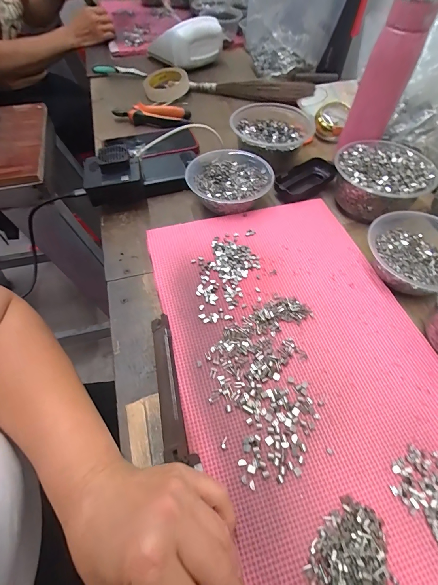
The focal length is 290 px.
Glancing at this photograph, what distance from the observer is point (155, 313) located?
0.350m

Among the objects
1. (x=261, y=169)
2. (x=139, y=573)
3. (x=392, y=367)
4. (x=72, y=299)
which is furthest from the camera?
(x=72, y=299)

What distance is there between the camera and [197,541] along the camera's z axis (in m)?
0.174

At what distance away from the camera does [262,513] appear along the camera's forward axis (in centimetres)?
23.3

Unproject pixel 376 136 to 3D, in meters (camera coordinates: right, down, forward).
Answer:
(0.251, -0.248, 0.468)

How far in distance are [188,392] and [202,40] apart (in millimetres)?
833

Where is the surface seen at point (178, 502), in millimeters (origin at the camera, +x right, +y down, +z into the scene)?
(-25, 131, 183)

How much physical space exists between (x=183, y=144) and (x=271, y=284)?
1.105 ft

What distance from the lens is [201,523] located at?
7.18 inches

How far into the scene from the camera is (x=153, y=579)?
0.510 feet

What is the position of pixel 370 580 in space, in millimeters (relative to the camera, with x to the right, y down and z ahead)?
(105, 201, 205)

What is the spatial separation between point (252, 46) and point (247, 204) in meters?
0.589

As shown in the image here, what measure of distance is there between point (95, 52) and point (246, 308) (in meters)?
0.915

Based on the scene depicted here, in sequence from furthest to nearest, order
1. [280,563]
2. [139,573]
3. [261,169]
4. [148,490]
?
1. [261,169]
2. [280,563]
3. [148,490]
4. [139,573]

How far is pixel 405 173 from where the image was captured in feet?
1.285

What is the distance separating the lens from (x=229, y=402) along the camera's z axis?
0.279 m

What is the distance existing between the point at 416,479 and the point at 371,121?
47.4 centimetres

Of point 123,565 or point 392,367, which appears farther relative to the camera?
point 392,367

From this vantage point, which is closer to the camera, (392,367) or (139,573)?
(139,573)

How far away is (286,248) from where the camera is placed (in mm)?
391

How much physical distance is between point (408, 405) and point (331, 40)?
0.782 meters

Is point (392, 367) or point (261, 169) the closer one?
point (392, 367)

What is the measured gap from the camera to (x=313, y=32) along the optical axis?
0.661m
